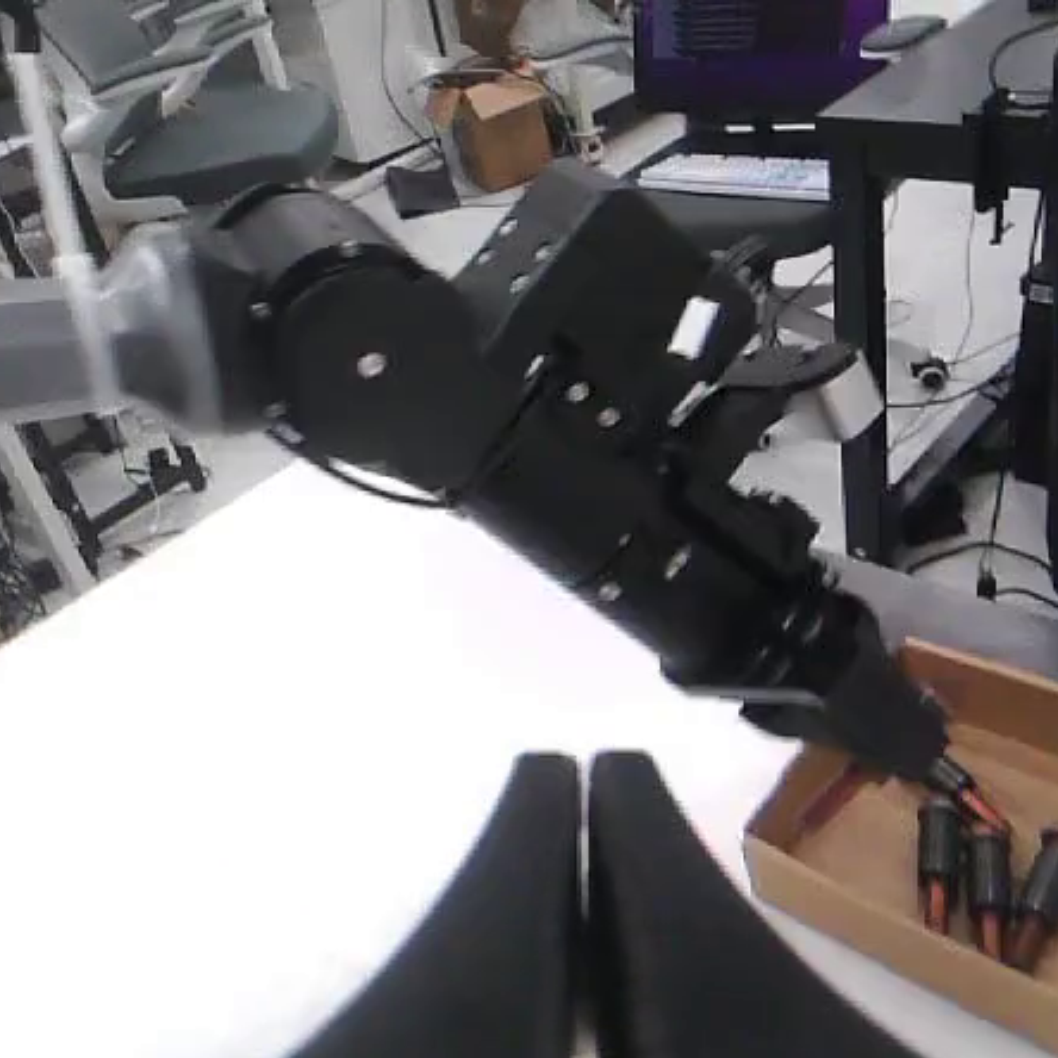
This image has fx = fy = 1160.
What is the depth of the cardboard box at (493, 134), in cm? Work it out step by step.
True size ≈ 31.0 cm
Opposite edges: (483, 82), (504, 189)
Size in pixels = sqrt((504 - 483)^2 + (189 - 82)^2) = 109 px
Depth = focal length * true size / size in pixels = 1160 * 31.0 / 109 = 329.9 cm
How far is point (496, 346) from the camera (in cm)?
33.1
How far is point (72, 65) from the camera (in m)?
2.347
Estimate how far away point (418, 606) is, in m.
0.772
